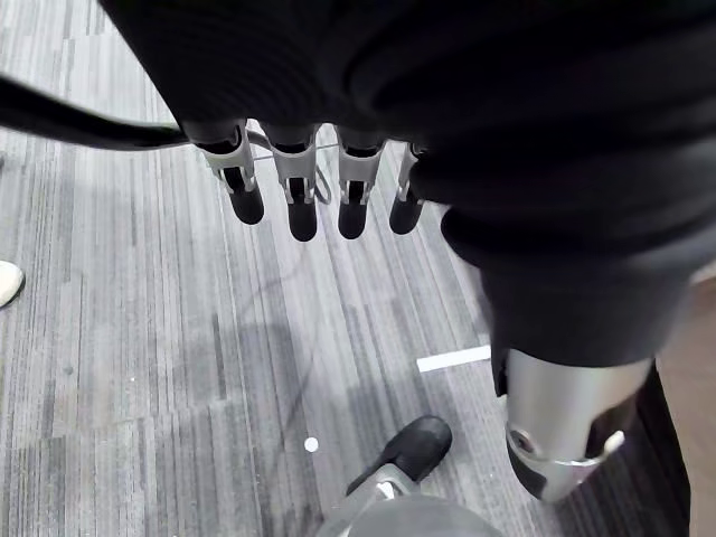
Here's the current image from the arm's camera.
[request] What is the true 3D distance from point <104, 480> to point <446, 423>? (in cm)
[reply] 54.2 cm
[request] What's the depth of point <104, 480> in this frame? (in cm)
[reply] 52.3 cm
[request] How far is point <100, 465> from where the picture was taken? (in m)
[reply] 0.529 m
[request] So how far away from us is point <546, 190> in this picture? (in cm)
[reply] 4.9 cm
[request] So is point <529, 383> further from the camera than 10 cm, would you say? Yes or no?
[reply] no
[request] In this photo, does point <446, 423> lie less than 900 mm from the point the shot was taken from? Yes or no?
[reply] yes
